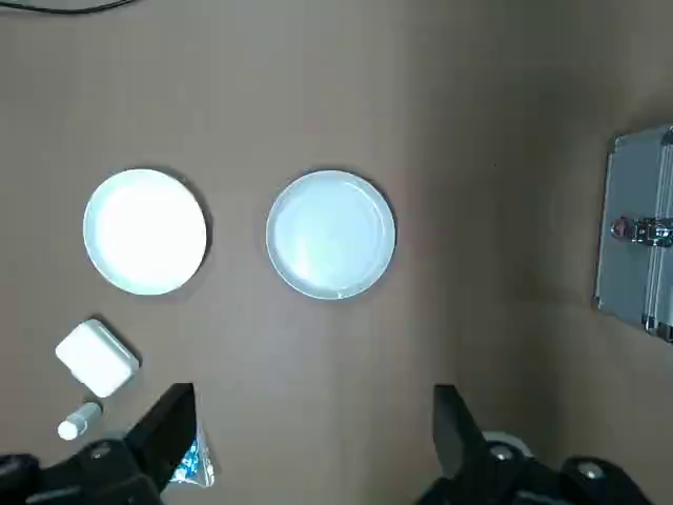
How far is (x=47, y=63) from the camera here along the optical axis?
581 millimetres

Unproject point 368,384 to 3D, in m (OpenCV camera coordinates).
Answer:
(0.047, 0.195, 0.631)

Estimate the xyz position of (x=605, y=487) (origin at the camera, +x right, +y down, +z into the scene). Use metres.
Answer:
(0.055, 0.047, 0.083)

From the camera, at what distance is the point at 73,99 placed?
0.587 meters

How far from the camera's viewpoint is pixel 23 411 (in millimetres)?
656

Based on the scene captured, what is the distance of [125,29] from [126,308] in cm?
40.6

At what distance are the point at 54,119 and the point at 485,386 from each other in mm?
758

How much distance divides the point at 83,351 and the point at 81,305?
0.073m

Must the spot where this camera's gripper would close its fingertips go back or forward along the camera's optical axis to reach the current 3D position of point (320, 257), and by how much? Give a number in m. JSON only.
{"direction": "forward", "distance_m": 0.445}

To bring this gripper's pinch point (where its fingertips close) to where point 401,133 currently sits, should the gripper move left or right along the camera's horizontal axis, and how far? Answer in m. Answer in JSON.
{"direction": "right", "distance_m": 0.097}

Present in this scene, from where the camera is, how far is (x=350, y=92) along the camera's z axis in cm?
57.4

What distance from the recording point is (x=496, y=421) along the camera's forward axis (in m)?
0.632

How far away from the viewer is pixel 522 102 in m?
0.568

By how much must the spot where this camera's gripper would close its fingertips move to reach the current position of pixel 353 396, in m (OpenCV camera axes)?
(0.032, 0.164, 0.478)

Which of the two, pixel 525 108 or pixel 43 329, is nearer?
pixel 525 108

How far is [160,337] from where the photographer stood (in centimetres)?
63.1

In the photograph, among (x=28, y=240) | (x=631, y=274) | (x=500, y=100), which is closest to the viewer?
(x=631, y=274)

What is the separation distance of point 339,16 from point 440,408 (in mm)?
578

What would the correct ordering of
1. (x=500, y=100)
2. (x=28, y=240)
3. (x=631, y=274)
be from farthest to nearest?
(x=28, y=240)
(x=500, y=100)
(x=631, y=274)

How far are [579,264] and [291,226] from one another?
42.6 cm

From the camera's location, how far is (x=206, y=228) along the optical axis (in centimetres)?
60.5

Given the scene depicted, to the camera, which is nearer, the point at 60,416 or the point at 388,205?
the point at 388,205

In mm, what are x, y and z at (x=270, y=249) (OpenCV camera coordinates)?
(-98, -12, 591)

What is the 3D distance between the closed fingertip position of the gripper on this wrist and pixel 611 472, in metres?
0.096

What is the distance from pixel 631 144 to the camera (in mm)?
519

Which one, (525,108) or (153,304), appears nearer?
(525,108)

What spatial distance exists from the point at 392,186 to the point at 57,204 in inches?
19.78
